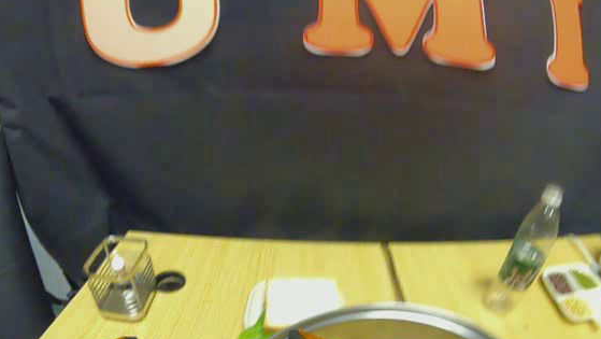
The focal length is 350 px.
Q: I'd like the distance from the camera to pixel (209, 268). (Unit: centimeters) Answer in JSON.
A: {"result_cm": 52.4}
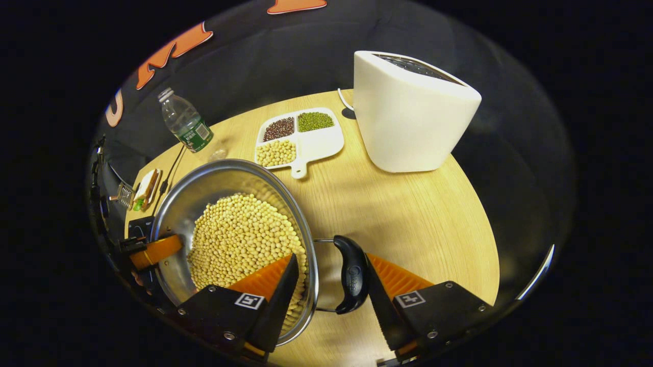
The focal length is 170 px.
Q: I'd like the distance from the camera to pixel (363, 154). (Unit: centimeters) Answer in JSON.
A: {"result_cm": 27.4}
